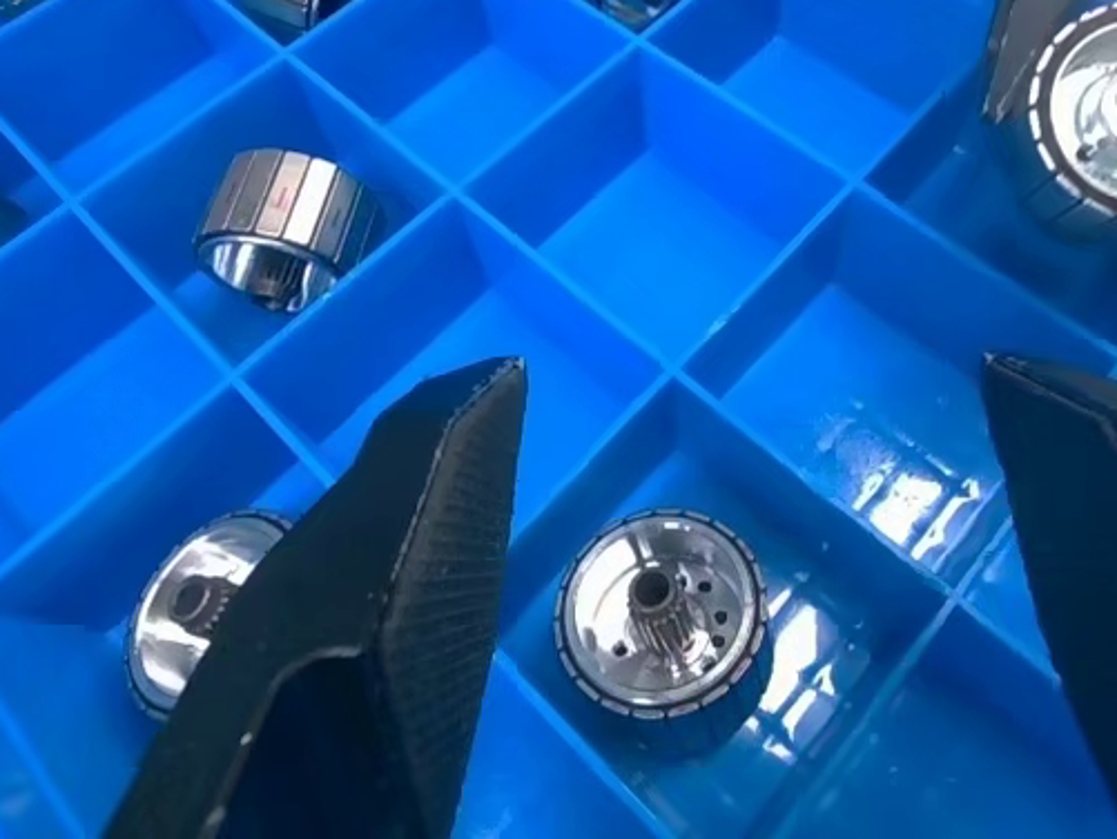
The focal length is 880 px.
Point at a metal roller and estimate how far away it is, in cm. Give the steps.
Position in the image: (290, 224)
Edges: (249, 296), (325, 161)
Apparent size = sqrt((325 - 249)^2 + (296 - 161)^2) = 155 px
Physical size ≈ 3.3 cm
Distance = focal length * physical size / apparent size = 880 * 3.3 / 155 = 18.7 cm
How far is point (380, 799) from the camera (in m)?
0.064
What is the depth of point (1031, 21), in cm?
13.9
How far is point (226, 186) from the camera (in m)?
0.175
